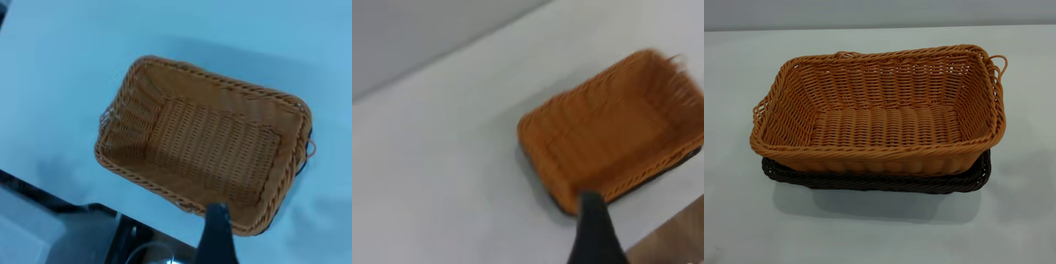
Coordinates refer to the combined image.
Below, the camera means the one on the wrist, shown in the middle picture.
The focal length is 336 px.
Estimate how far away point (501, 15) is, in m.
0.811
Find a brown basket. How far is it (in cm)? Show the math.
Position in the image: (610, 132)
Edges: (588, 79), (646, 179)
Size in the image = sqrt((646 - 588)^2 + (179 - 79)^2) = 116 px
True size: about 22.0 cm
Distance from the camera = focal length * true size / size in the image = 336 * 22.0 / 116 = 63.7 cm
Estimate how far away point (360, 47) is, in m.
0.656
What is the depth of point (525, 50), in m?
0.816
